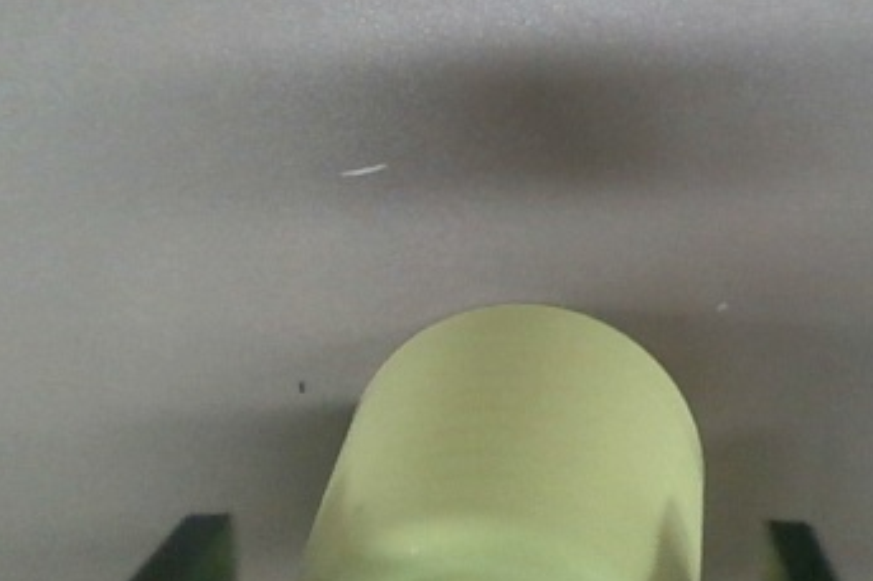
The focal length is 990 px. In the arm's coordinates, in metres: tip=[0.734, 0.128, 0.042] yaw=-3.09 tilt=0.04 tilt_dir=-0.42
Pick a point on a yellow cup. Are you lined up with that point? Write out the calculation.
Yellow cup: pixel (496, 556)
Where the gripper would land: (507, 551)
Error right in the picture ≈ 0.003 m
Error up in the picture ≈ 0.018 m
Picture right, in the arm's axes = (cos(yaw), sin(yaw)) = (cos(-3.09), sin(-3.09)) = (-0.999, -0.052)
Picture up, in the arm's axes = (-sin(yaw), cos(yaw)) = (0.052, -0.999)
Move = error right × picture right + error up × picture up = 0.003 × (-0.999, -0.052) + 0.018 × (0.052, -0.999) = (-0.002, -0.018) m
Goal = tip + move = (0.734, 0.128) + (-0.002, -0.018) = (0.732, 0.110) m
Distance to move = √((-0.002)² + (-0.018)²) = 0.018 m
Lined up (within 0.02 m)? 0.018 < 0.02, so yes
